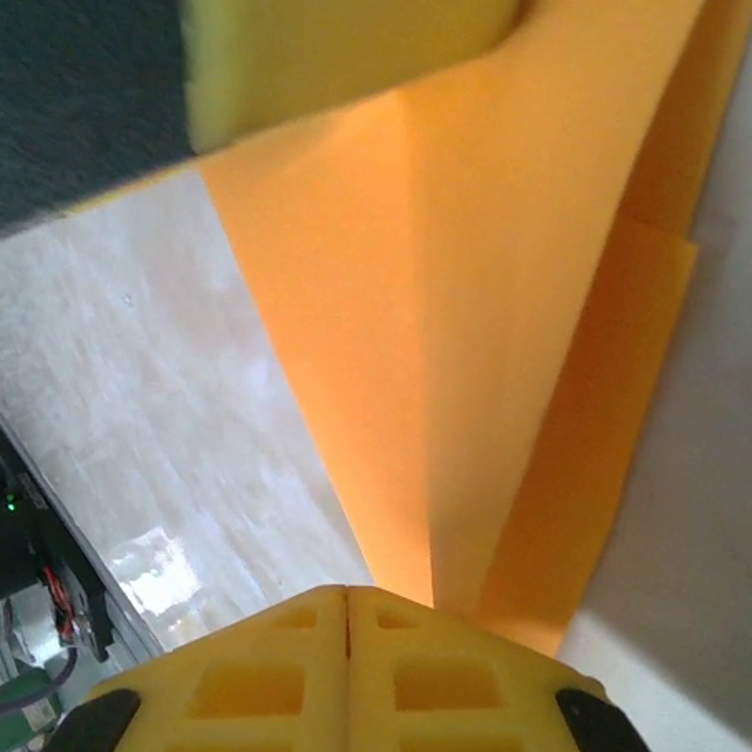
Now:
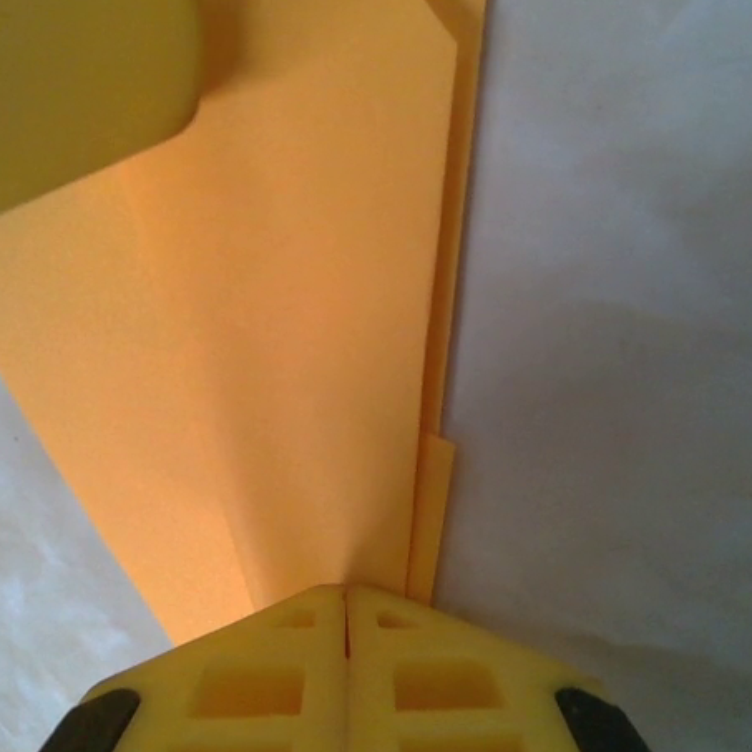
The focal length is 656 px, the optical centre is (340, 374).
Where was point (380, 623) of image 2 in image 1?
on the gripper
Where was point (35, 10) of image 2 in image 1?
out of view
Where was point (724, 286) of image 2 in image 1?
out of view
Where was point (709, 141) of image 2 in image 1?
out of view
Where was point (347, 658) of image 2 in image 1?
on the gripper
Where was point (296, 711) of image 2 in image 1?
on the gripper
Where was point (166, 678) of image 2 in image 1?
on the gripper
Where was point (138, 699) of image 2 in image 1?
on the gripper
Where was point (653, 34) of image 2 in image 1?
out of view
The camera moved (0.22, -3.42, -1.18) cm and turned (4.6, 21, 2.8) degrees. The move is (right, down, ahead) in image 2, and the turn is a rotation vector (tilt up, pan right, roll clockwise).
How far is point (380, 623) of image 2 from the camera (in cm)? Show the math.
In image 1: it moves with the camera, so can't triangulate
Estimated depth ≈ 8.0 cm
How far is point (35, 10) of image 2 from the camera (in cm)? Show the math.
In image 1: out of view, so can't triangulate
Estimated depth ≈ 5.2 cm
